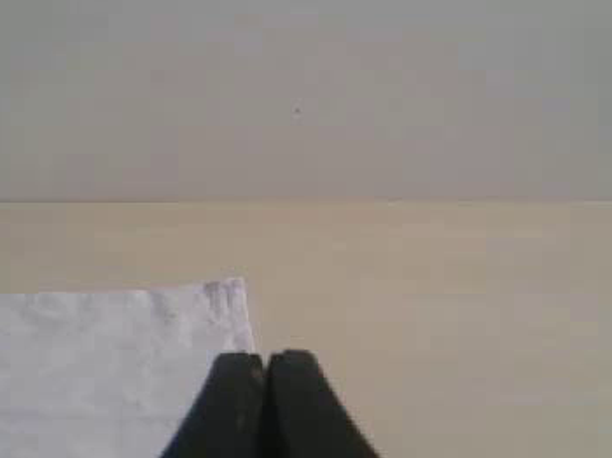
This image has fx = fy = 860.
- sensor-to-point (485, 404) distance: 498mm
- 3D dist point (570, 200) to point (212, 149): 315mm
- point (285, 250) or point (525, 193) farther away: point (525, 193)
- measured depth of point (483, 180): 740mm
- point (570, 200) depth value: 763mm
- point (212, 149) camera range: 699mm
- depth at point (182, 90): 670mm
